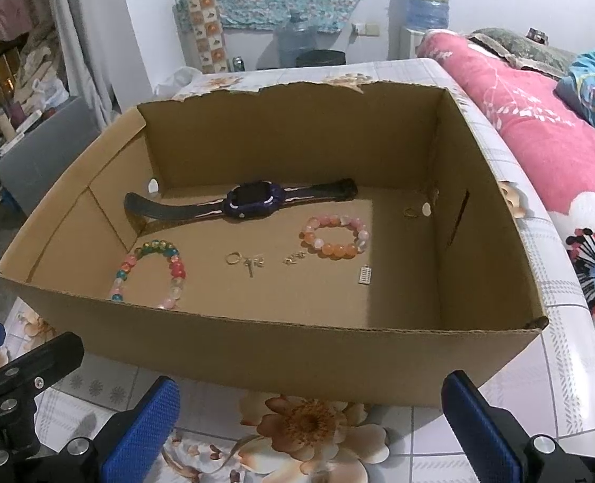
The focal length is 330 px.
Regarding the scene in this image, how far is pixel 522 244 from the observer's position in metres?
0.112

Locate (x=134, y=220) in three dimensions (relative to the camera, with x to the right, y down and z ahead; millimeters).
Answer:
(-166, -26, 303)

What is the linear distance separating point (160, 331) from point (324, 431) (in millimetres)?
113

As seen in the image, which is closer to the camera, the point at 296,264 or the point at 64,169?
the point at 296,264

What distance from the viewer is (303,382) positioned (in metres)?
0.161

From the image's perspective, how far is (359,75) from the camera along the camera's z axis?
1.935 ft

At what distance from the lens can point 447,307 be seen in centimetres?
20.2

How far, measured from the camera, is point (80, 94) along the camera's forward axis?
140.6 centimetres

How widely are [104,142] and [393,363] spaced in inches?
11.32

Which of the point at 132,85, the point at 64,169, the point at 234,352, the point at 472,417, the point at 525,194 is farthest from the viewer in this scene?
the point at 132,85

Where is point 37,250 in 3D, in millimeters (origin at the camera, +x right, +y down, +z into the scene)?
(-190, -2, 182)

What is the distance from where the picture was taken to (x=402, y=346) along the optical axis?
0.111 metres

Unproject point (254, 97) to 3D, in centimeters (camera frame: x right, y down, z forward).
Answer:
(-3.9, -13.0, 27.0)

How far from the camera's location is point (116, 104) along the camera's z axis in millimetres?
1691

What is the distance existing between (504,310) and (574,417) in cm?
12.1

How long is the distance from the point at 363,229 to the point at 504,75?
20.36 inches

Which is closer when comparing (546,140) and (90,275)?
(90,275)

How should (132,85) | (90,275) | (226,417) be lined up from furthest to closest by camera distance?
(132,85)
(90,275)
(226,417)

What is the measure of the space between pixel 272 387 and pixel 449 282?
0.137 m

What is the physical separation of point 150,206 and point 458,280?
0.281 meters

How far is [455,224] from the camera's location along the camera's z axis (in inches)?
7.98

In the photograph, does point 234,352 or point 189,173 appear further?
point 189,173

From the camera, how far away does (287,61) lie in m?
1.872
